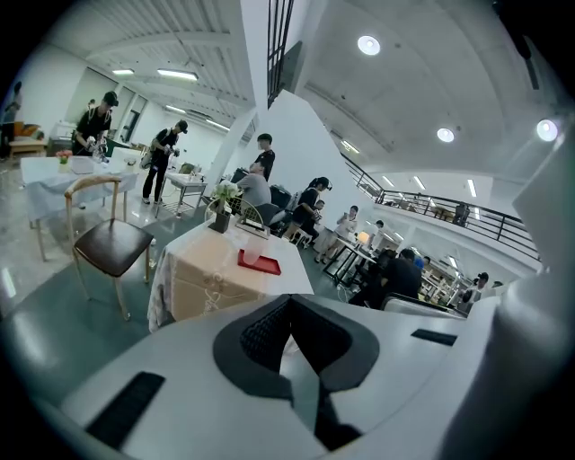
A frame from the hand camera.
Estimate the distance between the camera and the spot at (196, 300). Approximately 1.3 ft
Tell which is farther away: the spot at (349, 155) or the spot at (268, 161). The spot at (349, 155)
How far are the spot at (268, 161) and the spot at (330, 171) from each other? Approximately 8.4 ft
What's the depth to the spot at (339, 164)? Approximately 11.7 ft
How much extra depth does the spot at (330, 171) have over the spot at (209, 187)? Approximately 3.9 ft
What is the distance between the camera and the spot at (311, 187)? Approximately 7.2 ft
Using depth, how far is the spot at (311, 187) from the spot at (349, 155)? Approximately 14.0 ft
